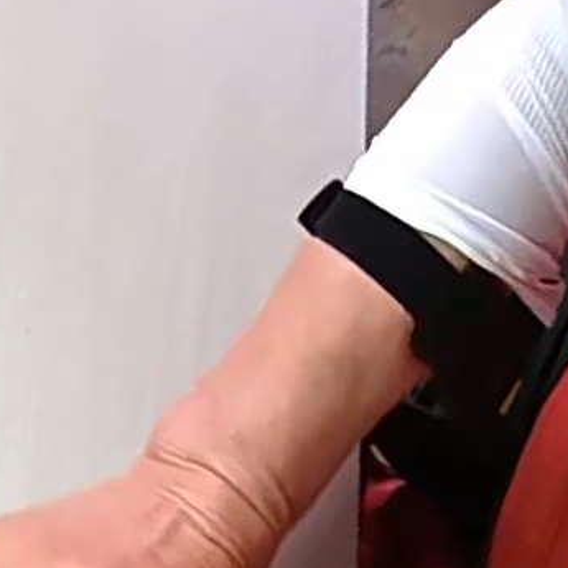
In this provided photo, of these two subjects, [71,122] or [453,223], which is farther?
[71,122]

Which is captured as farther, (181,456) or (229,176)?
(229,176)

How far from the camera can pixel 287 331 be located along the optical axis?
354mm

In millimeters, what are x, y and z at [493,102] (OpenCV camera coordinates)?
(68, -59, 350)

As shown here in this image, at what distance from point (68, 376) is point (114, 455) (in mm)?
40

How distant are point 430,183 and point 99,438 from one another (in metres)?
0.197

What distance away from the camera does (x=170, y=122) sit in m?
0.533

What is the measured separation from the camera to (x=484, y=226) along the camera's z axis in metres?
0.353

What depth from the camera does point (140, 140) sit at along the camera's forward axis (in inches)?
20.55

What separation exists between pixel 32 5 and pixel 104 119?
0.065 meters

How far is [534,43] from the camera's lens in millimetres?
346

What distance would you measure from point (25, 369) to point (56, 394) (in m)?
0.017

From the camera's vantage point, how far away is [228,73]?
1.820 feet

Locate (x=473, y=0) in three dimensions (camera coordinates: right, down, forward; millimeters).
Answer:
(243, -363, 1383)

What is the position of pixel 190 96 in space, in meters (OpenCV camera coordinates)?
(-0.047, -0.094, 0.542)

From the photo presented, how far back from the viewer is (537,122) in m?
0.351

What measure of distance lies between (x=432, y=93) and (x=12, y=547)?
0.204 meters

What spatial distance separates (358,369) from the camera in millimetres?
350

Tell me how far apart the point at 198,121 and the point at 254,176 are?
1.59 inches

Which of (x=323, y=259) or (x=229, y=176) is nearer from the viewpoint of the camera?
(x=323, y=259)

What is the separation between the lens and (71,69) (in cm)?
52.3
